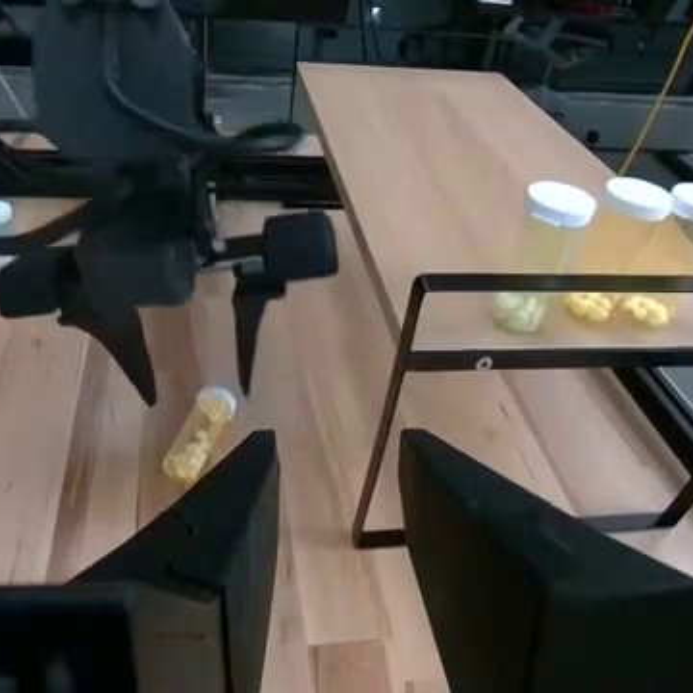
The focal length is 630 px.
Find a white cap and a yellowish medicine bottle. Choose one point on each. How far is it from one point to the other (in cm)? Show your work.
White cap: at (561, 205), depth ≈ 24.1 cm
Yellowish medicine bottle: at (634, 208), depth ≈ 24.8 cm
Gap in the image plane ≈ 3.3 cm
Depth gap = 24.8 − 24.1 = 0.7 cm
Distance = √(gap in the image plane² + depth gap²) = √(3.3² + 0.7²) = 3.4 cm
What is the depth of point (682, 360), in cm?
27.9
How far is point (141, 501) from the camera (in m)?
0.360
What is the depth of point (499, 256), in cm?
32.1
